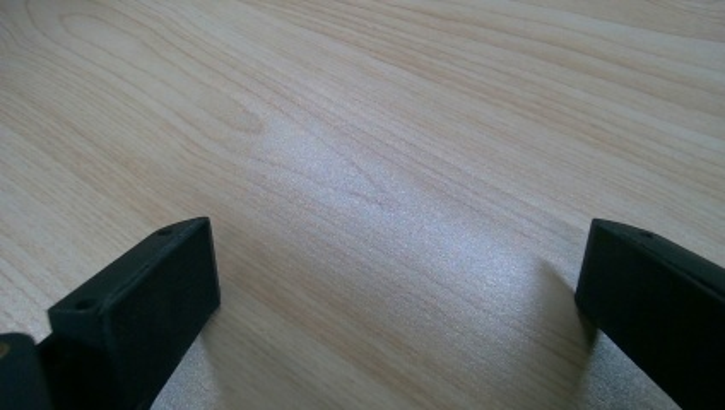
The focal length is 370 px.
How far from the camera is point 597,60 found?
0.134 metres

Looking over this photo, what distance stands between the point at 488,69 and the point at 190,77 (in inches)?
4.17

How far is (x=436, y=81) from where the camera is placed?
0.426 feet

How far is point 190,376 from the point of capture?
88 mm

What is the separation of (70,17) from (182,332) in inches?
5.82

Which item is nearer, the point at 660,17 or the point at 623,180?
the point at 623,180

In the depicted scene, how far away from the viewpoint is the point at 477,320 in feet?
0.306

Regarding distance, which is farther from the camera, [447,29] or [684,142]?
[447,29]

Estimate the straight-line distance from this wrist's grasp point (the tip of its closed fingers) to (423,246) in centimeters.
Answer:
1.4

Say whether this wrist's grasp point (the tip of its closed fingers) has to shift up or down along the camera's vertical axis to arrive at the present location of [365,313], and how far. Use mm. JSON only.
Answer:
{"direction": "down", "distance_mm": 21}

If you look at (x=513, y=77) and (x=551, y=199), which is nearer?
(x=551, y=199)

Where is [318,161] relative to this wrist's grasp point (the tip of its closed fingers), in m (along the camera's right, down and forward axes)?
(-0.022, -0.020, 0.003)

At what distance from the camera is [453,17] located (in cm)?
14.5

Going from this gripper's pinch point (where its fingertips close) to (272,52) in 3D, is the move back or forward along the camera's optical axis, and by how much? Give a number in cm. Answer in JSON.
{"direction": "forward", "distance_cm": 2.4}

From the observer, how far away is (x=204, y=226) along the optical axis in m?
0.078

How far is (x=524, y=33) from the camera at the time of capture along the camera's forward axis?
0.461 ft

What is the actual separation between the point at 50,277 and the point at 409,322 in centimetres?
9.6

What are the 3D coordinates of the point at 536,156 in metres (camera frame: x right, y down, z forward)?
(0.054, -0.015, 0.115)

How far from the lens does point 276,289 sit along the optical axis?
0.318 ft

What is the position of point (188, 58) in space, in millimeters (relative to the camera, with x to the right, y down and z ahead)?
(-63, -53, 135)

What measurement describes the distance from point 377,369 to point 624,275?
0.184 ft

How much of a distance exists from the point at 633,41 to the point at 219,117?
0.153 m

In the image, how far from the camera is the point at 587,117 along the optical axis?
0.122 meters

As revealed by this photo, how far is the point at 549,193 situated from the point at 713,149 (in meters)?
0.057

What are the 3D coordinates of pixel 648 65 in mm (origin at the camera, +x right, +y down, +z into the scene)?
(103, -50, 133)
